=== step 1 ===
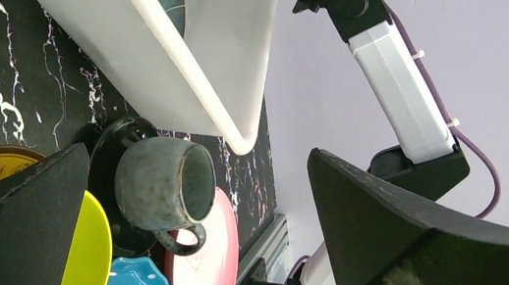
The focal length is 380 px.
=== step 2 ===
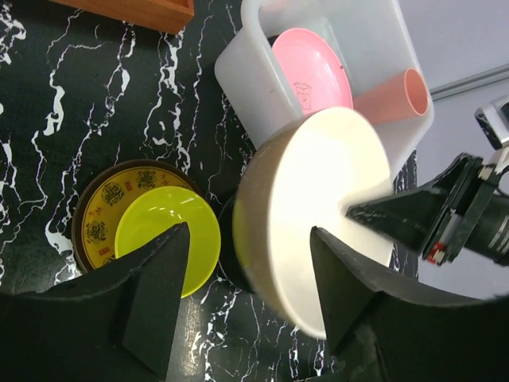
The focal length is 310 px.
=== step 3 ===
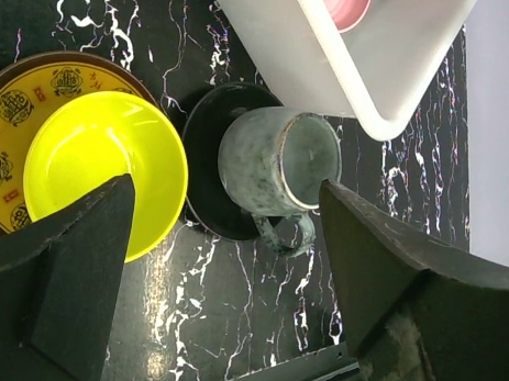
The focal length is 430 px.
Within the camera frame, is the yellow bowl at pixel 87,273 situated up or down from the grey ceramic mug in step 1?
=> down
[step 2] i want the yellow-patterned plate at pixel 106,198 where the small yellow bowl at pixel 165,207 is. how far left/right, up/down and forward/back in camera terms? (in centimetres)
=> 5.5 centimeters right / 1.0 centimeters down / 1.9 centimeters forward
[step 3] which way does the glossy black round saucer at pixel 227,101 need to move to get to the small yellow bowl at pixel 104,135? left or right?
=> left
